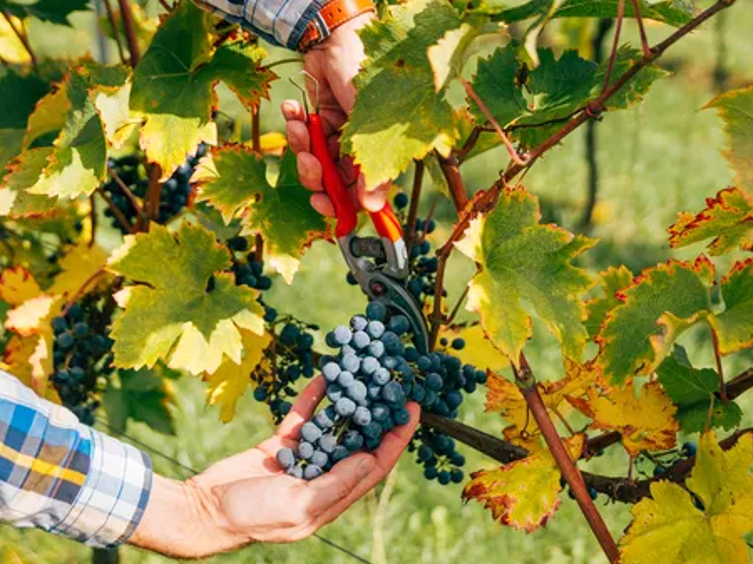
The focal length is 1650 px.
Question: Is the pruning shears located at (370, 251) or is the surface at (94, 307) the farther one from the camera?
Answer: surface at (94, 307)

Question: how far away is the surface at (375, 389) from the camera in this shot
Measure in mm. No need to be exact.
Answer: 1017

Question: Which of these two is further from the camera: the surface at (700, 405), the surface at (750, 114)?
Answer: surface at (700, 405)

